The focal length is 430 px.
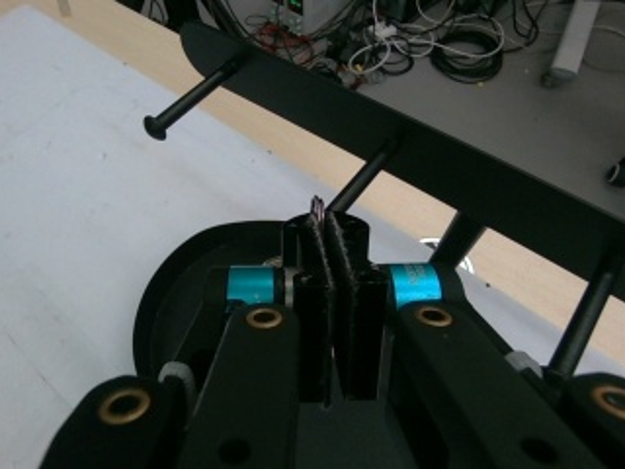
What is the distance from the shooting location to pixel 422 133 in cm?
12.8

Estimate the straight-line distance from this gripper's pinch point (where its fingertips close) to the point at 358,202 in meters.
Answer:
0.26

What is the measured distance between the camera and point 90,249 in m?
0.32

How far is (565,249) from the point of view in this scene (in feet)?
0.41

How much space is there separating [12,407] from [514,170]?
12.58 inches

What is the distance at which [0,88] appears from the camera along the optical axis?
410mm

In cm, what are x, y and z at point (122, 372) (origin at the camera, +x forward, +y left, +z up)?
(27.6, 12.9, -9.3)

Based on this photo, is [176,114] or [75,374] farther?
[75,374]

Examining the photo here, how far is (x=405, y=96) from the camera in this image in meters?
1.34

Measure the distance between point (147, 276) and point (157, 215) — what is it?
5.3cm

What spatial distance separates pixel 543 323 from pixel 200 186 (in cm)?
27.5

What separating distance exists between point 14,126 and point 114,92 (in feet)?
0.33

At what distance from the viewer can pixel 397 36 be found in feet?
4.75

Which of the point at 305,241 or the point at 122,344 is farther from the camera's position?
the point at 122,344

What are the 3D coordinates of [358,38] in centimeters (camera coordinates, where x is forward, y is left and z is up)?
(141.6, -14.9, 65.0)

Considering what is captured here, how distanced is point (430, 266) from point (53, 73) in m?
0.47

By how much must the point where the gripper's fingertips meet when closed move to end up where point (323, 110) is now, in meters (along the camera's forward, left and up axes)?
(0.032, -0.004, 0.048)

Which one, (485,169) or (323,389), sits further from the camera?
(485,169)

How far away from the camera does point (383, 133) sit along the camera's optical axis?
136 millimetres

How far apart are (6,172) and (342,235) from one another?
0.39 m

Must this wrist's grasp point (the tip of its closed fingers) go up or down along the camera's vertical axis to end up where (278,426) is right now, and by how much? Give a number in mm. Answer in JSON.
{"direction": "down", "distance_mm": 17}

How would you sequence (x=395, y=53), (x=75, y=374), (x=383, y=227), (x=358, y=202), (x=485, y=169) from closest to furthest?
(x=485, y=169), (x=75, y=374), (x=383, y=227), (x=358, y=202), (x=395, y=53)

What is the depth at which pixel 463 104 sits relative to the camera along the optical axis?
4.333 ft

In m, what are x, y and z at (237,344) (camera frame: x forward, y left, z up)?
(0.065, 0.012, -0.017)

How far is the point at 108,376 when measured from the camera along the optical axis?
275mm

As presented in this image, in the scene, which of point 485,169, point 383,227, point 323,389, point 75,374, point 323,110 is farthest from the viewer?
point 383,227

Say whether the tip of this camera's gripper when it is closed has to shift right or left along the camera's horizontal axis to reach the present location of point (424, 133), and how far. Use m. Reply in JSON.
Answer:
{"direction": "right", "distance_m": 0.033}
